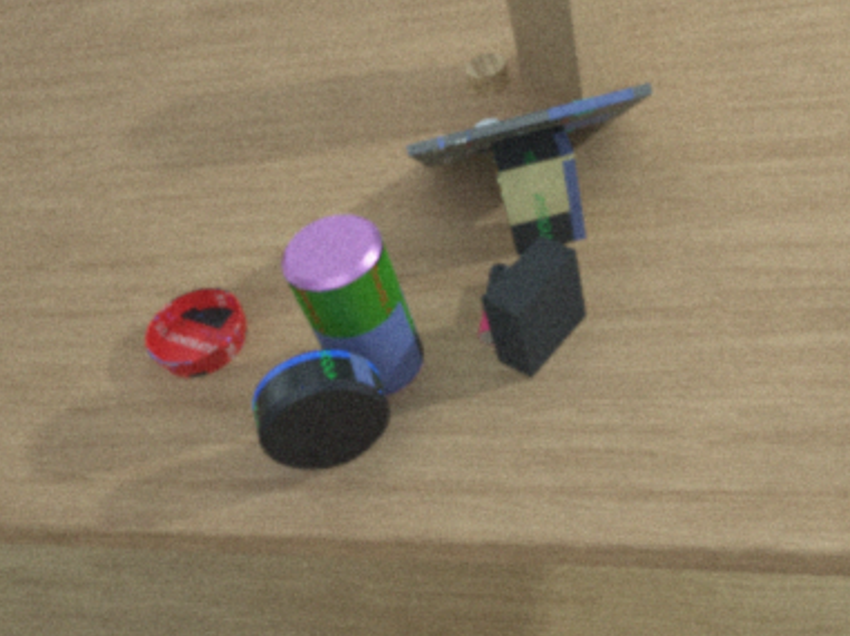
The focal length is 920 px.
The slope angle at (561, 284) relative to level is 89 degrees.
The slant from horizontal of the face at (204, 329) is 0 degrees.
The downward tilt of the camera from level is 46 degrees.
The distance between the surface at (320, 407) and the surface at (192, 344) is 19.8 centimetres.
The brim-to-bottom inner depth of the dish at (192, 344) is 1.9 centimetres.
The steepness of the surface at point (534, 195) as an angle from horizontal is 90 degrees.
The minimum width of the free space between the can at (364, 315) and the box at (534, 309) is 5.4 centimetres.
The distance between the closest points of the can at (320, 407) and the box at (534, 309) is 8.0 centimetres.
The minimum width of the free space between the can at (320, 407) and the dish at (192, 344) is 9.8 centimetres.
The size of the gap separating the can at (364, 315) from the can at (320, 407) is 0.7 centimetres.
